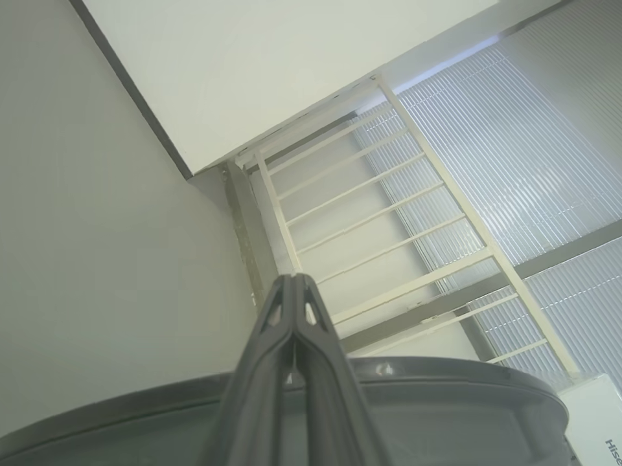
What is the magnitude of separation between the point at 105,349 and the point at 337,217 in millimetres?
942

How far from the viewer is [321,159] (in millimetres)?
1464

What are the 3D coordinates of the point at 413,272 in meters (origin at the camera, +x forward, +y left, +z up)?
(1.210, -0.384, -0.151)

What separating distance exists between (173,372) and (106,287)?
0.268 metres

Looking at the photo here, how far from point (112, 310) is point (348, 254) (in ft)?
2.781

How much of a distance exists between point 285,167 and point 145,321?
95.0cm

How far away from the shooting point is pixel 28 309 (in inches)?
21.32

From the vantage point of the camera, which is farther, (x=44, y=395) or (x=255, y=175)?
(x=255, y=175)

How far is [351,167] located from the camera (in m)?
1.402

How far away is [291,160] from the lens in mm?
1494

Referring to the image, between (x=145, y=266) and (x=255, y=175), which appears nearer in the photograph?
(x=145, y=266)

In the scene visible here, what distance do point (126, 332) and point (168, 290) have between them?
0.686ft

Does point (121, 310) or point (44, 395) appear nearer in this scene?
point (44, 395)

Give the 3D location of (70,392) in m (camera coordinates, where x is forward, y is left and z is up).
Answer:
(0.547, 0.430, -0.287)

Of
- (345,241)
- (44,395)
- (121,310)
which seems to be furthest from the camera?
(345,241)

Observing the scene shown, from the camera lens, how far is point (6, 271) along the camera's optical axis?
53.4cm

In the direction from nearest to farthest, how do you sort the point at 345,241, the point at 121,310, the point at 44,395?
the point at 44,395 → the point at 121,310 → the point at 345,241

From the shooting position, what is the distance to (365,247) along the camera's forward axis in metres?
1.276

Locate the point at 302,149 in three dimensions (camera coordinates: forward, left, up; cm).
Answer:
(149.6, 3.9, 39.5)

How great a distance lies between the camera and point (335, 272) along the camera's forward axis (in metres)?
1.287

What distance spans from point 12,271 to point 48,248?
9.4 centimetres

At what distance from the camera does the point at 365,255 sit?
1.269 m

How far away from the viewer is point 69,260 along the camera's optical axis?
2.161 feet
